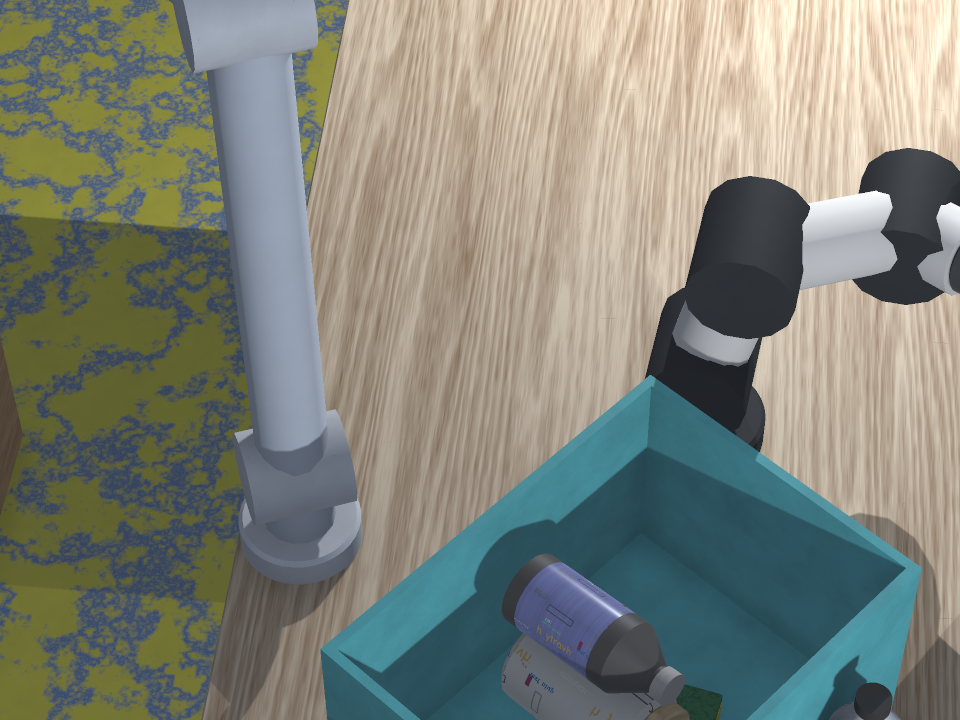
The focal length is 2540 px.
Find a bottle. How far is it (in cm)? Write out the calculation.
Location: (589, 630)
Endpoints: (514, 577), (678, 694)
Span in the image = √((678 - 514)² + (694 - 577)²) = 201 px
True span ≈ 17.0 cm
Depth = focal length × true span / span in the image = 2540 × 17.0 / 201 = 214.8 cm
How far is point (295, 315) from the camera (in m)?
2.125
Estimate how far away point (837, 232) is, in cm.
227.2
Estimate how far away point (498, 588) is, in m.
2.223
